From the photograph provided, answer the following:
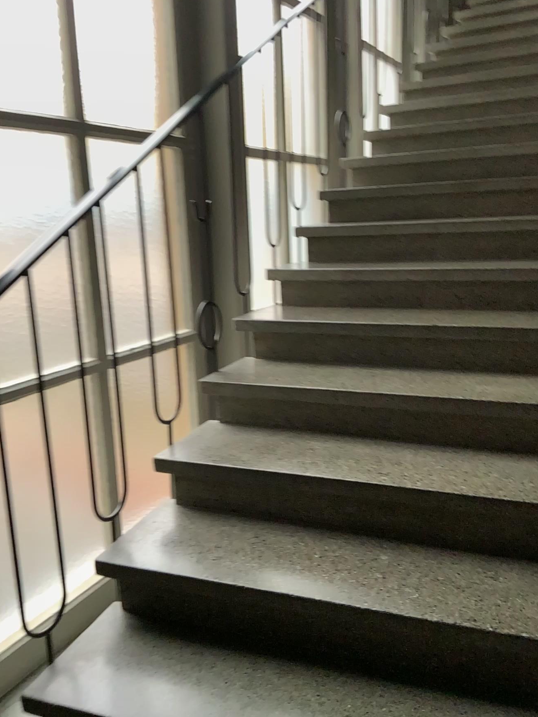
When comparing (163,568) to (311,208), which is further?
(311,208)

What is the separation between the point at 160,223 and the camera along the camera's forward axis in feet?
8.32

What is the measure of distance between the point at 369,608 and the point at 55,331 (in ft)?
4.33

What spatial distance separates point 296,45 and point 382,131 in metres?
0.68

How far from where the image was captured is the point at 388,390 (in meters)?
2.05

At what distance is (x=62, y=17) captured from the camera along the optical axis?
2.17 metres

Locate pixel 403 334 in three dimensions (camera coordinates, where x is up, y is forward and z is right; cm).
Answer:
(8, 227, 47)

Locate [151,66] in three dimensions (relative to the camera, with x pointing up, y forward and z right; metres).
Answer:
(1.16, 2.57, -0.47)

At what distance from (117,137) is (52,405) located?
1.03 metres

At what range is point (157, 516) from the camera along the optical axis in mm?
1954

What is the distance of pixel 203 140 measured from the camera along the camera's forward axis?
9.34ft

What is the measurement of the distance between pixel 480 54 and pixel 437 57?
31 cm

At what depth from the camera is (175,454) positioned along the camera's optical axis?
203 cm

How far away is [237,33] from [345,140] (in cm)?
92

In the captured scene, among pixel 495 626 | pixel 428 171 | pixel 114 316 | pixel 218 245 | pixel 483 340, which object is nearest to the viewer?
pixel 495 626

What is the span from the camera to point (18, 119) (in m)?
2.03

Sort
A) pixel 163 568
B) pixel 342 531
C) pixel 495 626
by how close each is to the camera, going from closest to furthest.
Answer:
pixel 495 626 < pixel 163 568 < pixel 342 531

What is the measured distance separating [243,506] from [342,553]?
359mm

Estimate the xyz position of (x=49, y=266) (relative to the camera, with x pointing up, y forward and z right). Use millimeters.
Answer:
(296, 2106, -707)

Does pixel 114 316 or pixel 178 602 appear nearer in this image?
pixel 178 602

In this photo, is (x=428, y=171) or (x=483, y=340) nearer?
(x=483, y=340)

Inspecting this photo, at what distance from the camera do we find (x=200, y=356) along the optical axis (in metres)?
3.02

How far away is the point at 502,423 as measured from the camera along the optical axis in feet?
6.24
